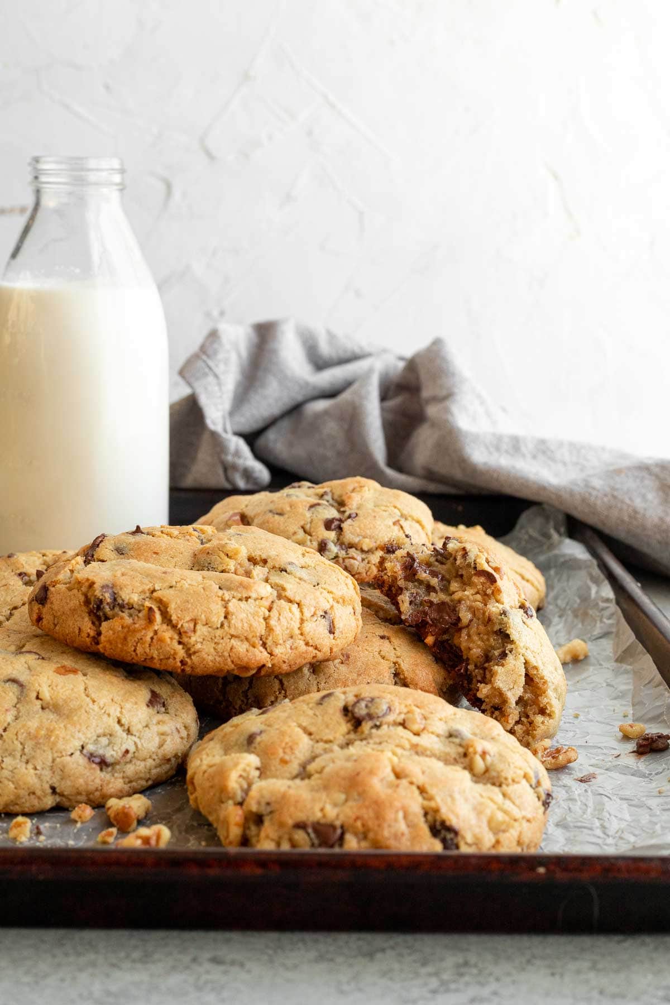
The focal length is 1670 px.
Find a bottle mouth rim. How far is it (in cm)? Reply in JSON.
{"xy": [76, 171], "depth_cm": 69.7}
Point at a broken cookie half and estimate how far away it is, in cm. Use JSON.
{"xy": [479, 633], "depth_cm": 59.8}
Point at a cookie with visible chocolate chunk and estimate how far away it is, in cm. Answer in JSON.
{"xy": [371, 778], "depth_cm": 50.2}
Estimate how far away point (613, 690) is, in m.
0.662
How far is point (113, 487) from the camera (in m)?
0.733
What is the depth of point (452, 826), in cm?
49.6
